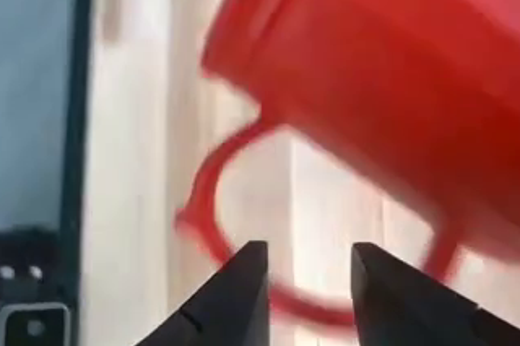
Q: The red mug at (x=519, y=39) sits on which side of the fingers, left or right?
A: Right.
